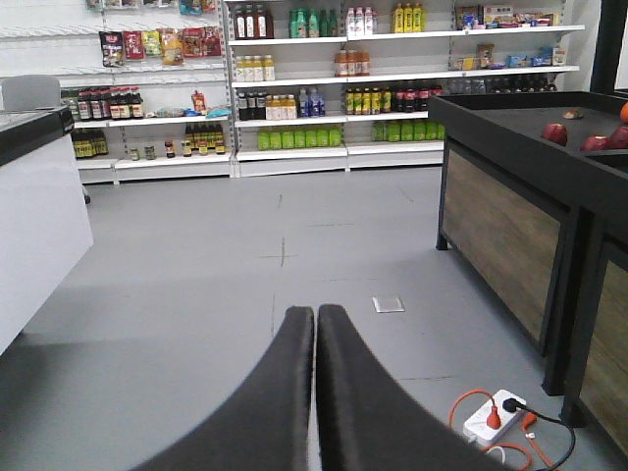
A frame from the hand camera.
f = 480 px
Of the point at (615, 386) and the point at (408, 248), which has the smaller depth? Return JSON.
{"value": "point at (615, 386)"}
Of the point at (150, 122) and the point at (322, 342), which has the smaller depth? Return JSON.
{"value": "point at (322, 342)"}
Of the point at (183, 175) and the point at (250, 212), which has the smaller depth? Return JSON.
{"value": "point at (250, 212)"}
